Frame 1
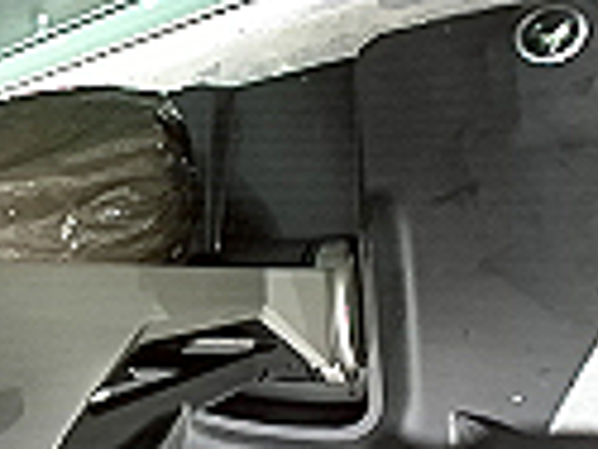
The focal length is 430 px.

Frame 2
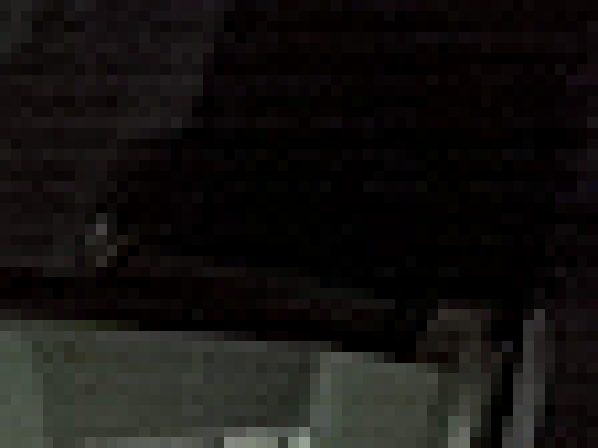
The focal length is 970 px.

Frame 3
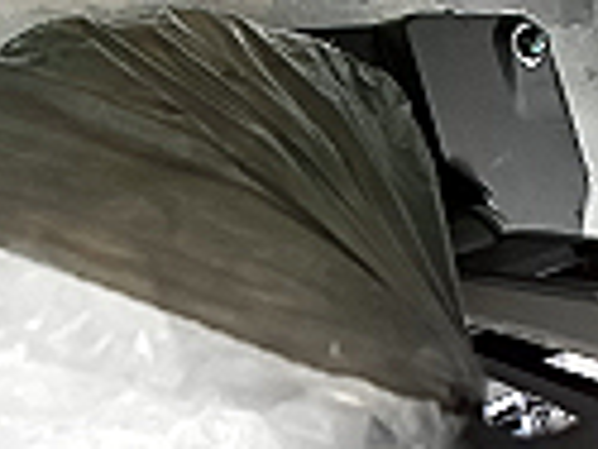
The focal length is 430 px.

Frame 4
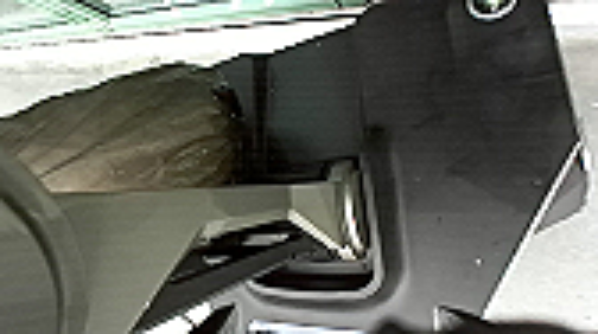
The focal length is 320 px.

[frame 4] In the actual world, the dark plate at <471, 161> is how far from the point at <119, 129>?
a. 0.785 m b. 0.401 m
b. 0.401 m
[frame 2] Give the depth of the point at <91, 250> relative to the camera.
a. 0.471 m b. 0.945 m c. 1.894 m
a. 0.471 m
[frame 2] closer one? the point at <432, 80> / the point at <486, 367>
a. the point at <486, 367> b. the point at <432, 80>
a. the point at <486, 367>
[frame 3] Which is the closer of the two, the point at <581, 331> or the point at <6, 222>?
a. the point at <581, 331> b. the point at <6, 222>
b. the point at <6, 222>
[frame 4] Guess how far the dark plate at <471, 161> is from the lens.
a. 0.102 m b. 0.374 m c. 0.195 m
b. 0.374 m
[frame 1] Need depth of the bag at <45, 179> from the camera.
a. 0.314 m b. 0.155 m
a. 0.314 m
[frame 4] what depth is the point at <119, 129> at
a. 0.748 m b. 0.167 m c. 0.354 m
c. 0.354 m
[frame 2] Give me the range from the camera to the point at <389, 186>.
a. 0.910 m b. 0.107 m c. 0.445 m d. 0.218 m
c. 0.445 m
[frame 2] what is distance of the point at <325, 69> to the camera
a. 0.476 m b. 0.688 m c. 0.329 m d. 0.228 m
a. 0.476 m
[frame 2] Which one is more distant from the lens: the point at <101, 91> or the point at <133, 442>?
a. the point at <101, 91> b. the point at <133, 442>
a. the point at <101, 91>
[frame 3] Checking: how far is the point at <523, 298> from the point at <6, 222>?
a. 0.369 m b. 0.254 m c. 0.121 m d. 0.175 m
b. 0.254 m
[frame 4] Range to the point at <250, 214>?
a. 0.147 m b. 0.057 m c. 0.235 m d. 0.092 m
c. 0.235 m
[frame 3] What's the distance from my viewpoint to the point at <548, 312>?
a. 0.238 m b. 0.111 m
a. 0.238 m
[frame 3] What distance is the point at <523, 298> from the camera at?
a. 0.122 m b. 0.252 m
b. 0.252 m
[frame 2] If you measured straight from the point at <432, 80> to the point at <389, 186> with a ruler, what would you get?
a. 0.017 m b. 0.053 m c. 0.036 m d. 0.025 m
b. 0.053 m
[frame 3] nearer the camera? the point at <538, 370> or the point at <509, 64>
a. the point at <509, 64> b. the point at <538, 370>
b. the point at <538, 370>
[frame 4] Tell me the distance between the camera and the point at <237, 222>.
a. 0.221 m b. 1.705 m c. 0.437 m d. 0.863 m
a. 0.221 m
